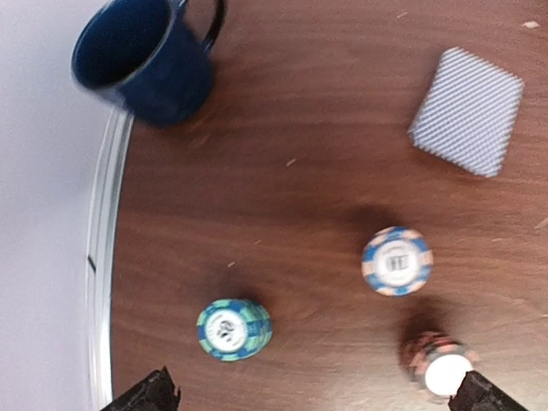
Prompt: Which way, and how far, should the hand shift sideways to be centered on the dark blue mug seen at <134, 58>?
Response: left: 6.1 inches

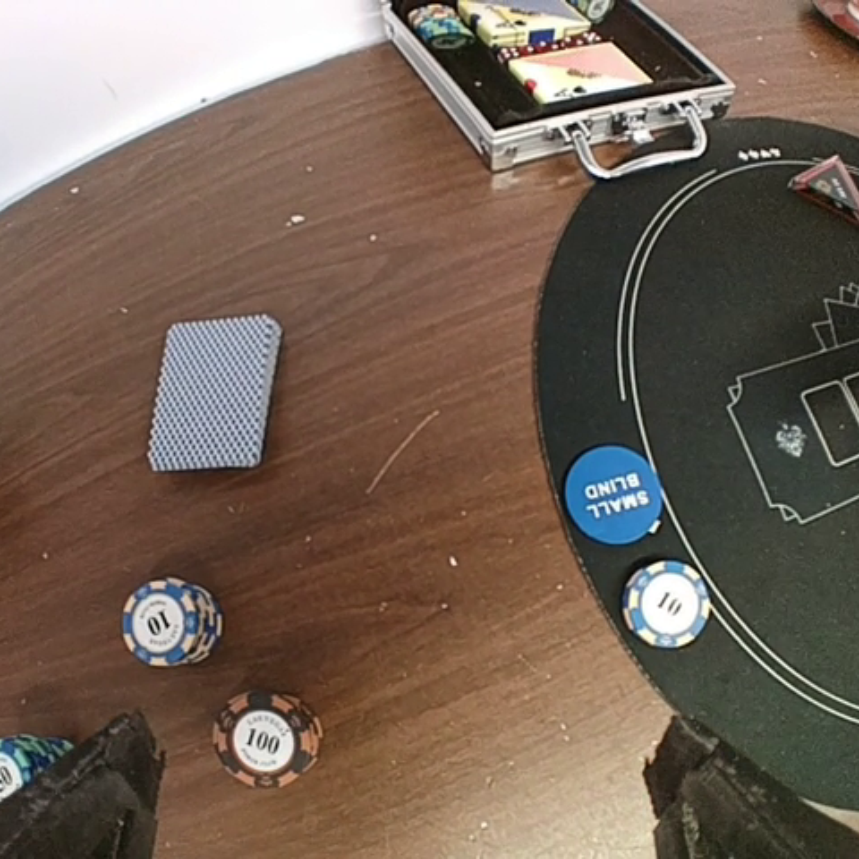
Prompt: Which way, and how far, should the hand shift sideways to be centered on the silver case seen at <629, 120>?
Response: right: 5.9 inches

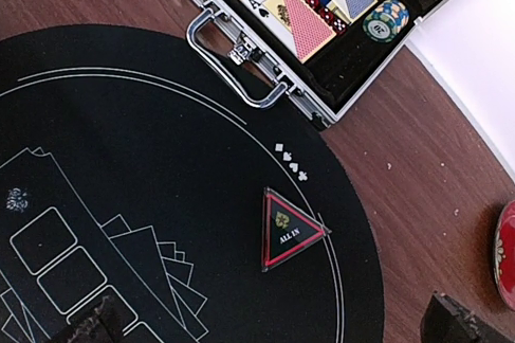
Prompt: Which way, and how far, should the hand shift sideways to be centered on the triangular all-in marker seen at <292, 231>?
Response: right: 0.6 inches

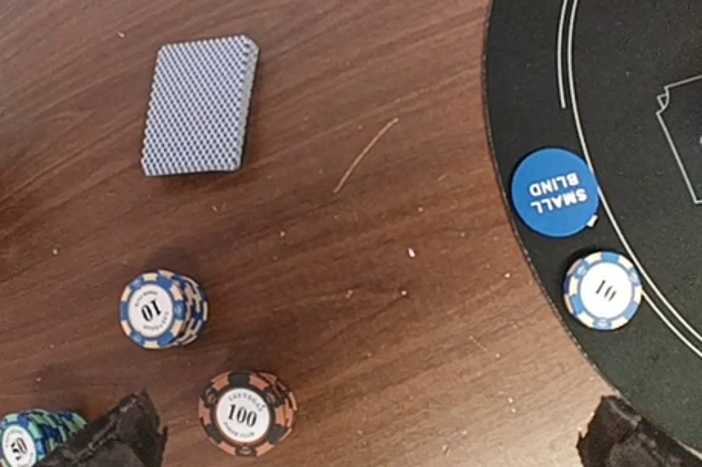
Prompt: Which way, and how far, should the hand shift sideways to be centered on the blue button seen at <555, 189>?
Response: right: 3.9 inches

